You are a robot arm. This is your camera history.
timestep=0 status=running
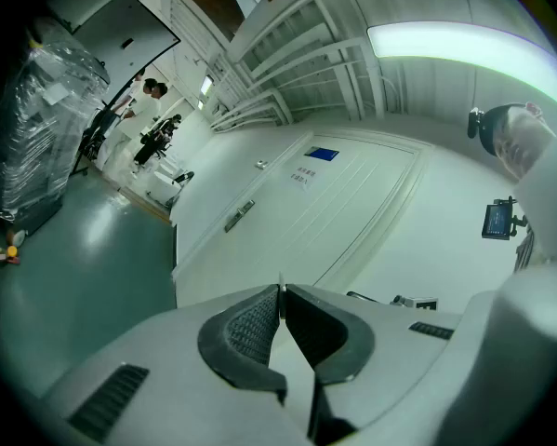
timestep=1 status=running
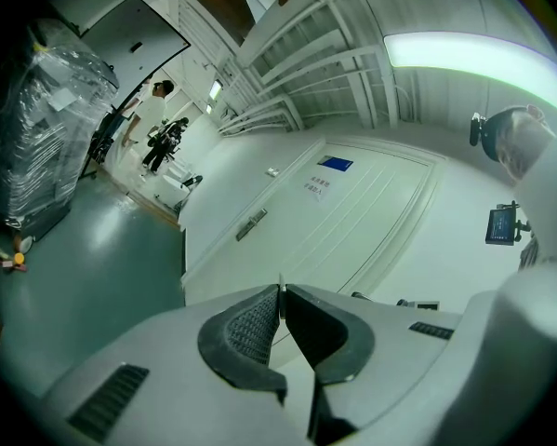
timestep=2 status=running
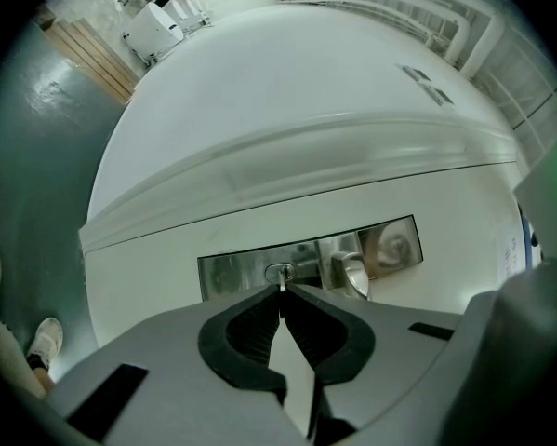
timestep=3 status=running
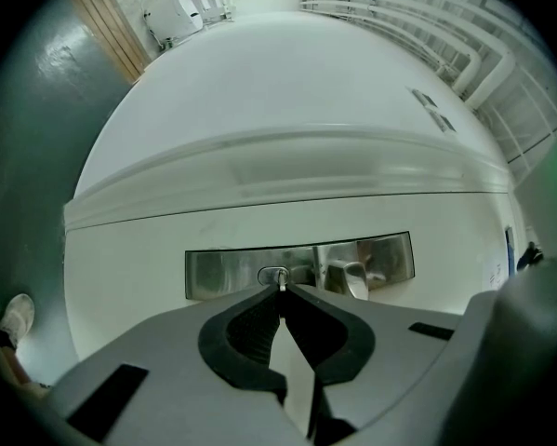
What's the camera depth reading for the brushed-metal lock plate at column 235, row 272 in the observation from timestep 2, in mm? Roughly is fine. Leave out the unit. 184
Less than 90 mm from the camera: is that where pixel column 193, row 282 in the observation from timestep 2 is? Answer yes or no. No.
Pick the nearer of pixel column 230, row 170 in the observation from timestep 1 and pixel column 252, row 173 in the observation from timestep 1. pixel column 252, row 173 in the observation from timestep 1
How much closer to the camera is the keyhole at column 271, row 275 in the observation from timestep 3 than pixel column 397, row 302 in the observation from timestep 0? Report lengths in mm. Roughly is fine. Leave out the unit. 84
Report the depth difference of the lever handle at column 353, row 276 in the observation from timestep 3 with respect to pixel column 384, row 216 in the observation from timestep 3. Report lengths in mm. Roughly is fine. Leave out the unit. -70
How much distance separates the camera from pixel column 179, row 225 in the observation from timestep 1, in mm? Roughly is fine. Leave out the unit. 2220
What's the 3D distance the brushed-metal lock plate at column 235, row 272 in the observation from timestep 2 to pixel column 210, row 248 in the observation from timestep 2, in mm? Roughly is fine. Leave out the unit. 58
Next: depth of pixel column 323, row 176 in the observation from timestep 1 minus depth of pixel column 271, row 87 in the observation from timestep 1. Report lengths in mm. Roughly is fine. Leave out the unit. -327
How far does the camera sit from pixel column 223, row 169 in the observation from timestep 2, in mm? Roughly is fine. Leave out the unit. 199
